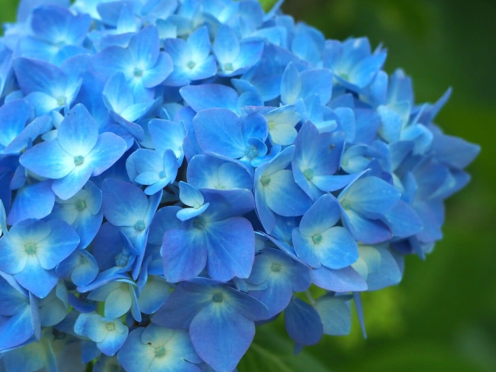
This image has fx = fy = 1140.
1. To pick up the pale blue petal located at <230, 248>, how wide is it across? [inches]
0.6 inches
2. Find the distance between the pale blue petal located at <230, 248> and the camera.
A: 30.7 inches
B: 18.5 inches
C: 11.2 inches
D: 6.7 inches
C
